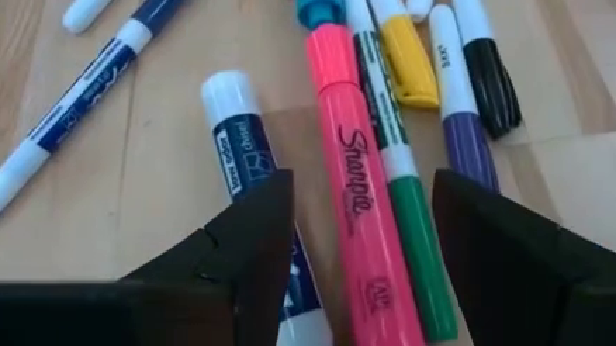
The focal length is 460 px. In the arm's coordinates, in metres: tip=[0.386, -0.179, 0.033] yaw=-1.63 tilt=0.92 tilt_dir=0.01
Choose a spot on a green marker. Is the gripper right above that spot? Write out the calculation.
Green marker: at (415, 236)
Spot straight below the gripper: (370, 226)
Offset right in the image ≈ 0.013 m
Offset up in the image ≈ -0.001 m
Image right, in the arm's axes = (cos(yaw), sin(yaw)) = (cos(-1.63), sin(-1.63)) = (-0.059, -0.998)
Image up, in the arm's axes = (-sin(yaw), cos(yaw)) = (0.998, -0.059)
Move = offset right × image right + offset up × image up = 0.013 × (-0.059, -0.998) + (-0.001) × (0.998, -0.059) = (-0.002, -0.013) m
Goal = tip + move = (0.386, -0.179) + (-0.002, -0.013) = (0.384, -0.192) m
Length of the move = √((-0.002)² + (-0.013)²) = 0.013 m
Lined up (within 0.02 m)? 0.013 < 0.02, so yes
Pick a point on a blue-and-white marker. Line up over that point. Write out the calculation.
Blue-and-white marker: at (242, 144)
Spot straight below the gripper: (370, 226)
Offset right in the image ≈ -0.039 m
Offset up in the image ≈ 0.027 m
Image right, in the arm's axes = (cos(yaw), sin(yaw)) = (cos(-1.63), sin(-1.63)) = (-0.059, -0.998)
Image up, in the arm's axes = (-sin(yaw), cos(yaw)) = (0.998, -0.059)
Move = offset right × image right + offset up × image up = -0.039 × (-0.059, -0.998) + 0.027 × (0.998, -0.059) = (0.029, 0.037) m
Goal = tip + move = (0.386, -0.179) + (0.029, 0.037) = (0.415, -0.142) m
Length of the move = √(0.029² + 0.037²) = 0.047 m
Lined up already (within 0.02 m)? 0.047 ≥ 0.02, so no
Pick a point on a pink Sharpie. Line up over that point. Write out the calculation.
Pink Sharpie: at (359, 158)
Spot straight below the gripper: (370, 226)
Offset right in the image ≈ -0.002 m
Offset up in the image ≈ 0.022 m
Image right, in the arm's axes = (cos(yaw), sin(yaw)) = (cos(-1.63), sin(-1.63)) = (-0.059, -0.998)
Image up, in the arm's axes = (-sin(yaw), cos(yaw)) = (0.998, -0.059)
Move = offset right × image right + offset up × image up = -0.002 × (-0.059, -0.998) + 0.022 × (0.998, -0.059) = (0.022, 0.001) m
Goal = tip + move = (0.386, -0.179) + (0.022, 0.001) = (0.408, -0.178) m
Length of the move = √(0.022² + 0.001²) = 0.022 m
Lined up already (within 0.02 m)? 0.022 ≥ 0.02, so no
